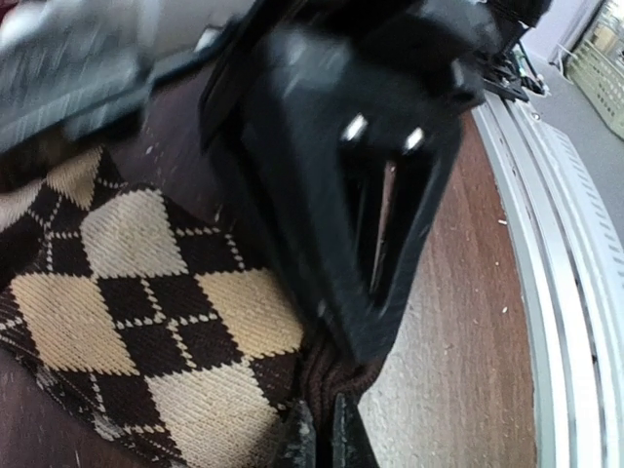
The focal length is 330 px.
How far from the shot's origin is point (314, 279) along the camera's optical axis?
0.270ft

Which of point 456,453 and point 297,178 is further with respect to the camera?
point 456,453

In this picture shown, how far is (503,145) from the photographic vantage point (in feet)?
0.724

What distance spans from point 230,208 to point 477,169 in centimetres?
15.5

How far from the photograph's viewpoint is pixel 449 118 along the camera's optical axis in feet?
0.291

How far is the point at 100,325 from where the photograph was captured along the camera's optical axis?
87 millimetres

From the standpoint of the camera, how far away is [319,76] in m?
0.063

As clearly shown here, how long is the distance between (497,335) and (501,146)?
0.516ft

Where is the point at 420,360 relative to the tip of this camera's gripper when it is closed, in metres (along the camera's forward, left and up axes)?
(0.025, -0.038, 0.007)

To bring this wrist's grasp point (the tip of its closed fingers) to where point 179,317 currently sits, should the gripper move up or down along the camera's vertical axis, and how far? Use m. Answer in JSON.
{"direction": "up", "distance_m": 0.029}

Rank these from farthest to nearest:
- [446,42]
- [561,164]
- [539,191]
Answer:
[561,164] > [539,191] > [446,42]

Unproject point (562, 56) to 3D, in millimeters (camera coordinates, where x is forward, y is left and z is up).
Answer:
(439, -460, 358)

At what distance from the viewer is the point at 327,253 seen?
0.076 m

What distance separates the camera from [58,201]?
0.100 meters

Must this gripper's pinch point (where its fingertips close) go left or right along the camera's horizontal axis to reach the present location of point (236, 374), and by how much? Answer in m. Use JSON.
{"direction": "left", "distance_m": 0.027}

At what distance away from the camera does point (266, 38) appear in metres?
0.062

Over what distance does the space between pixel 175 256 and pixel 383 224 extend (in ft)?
0.228

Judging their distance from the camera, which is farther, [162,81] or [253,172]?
[253,172]

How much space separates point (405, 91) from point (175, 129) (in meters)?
0.132

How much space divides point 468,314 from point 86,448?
0.525 ft

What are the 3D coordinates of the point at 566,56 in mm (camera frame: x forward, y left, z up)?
(433, -469, 357)

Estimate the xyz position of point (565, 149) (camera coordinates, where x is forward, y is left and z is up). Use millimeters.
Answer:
(250, -237, 91)

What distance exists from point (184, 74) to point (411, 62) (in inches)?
2.36

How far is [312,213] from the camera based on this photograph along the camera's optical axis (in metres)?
0.072

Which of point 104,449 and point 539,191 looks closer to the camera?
point 104,449

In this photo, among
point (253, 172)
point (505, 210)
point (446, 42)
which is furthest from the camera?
point (505, 210)

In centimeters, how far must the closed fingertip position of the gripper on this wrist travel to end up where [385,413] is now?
2.6
